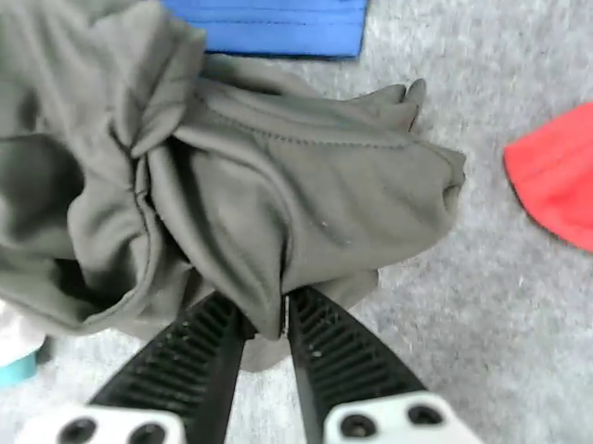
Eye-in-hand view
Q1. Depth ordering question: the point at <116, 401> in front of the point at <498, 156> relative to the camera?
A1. Yes.

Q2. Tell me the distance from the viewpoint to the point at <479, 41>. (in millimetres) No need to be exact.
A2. About 176 mm.

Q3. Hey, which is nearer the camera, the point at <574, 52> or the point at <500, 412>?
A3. The point at <574, 52>.

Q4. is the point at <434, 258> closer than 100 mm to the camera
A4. No.

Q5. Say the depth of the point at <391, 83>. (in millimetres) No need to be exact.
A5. About 179 mm.

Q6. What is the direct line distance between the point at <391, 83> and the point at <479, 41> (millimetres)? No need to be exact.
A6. About 39 mm.

